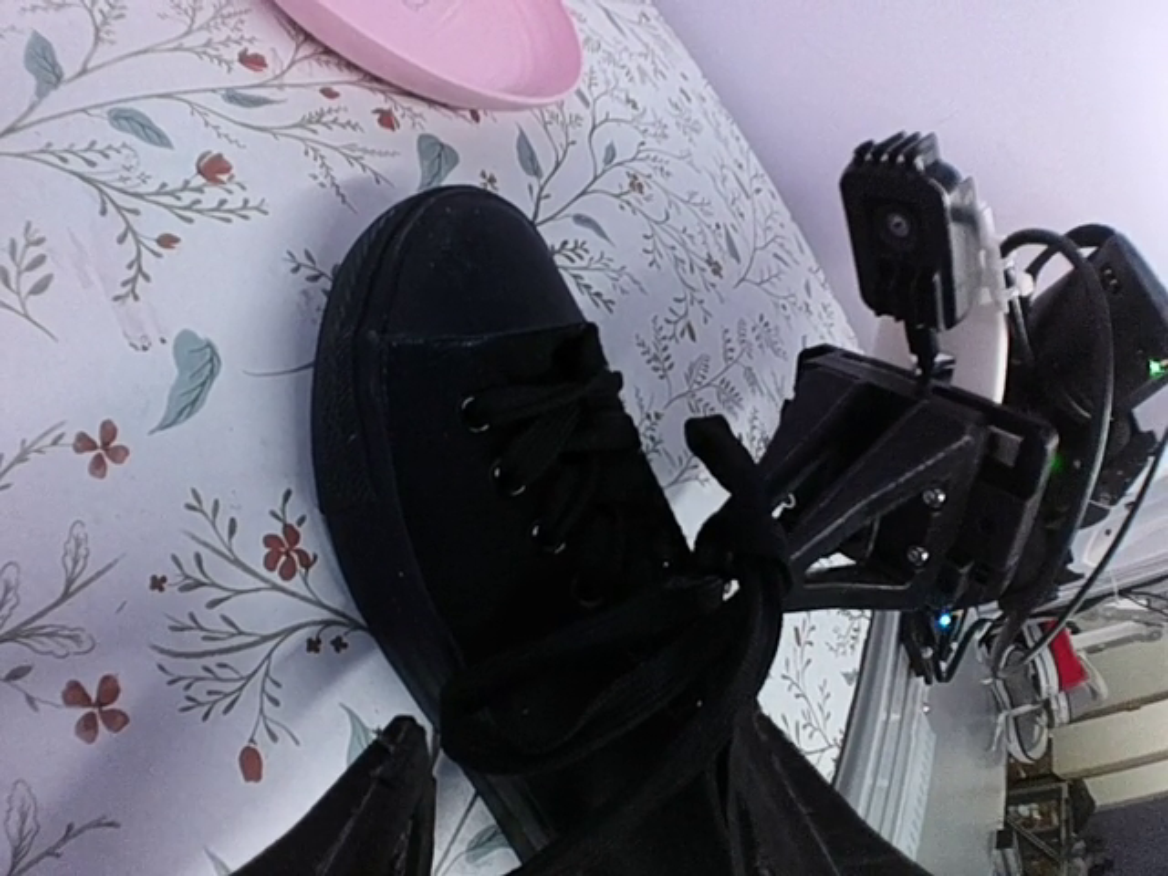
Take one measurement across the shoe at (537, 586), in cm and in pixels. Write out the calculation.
True size ≈ 9.8 cm
Opposite edges: (384, 650), (764, 494)
Apparent size = √((764 - 384)² + (650 - 494)²) = 411 px
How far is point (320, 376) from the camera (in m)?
0.141
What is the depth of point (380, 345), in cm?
13.5
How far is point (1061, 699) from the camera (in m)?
0.597
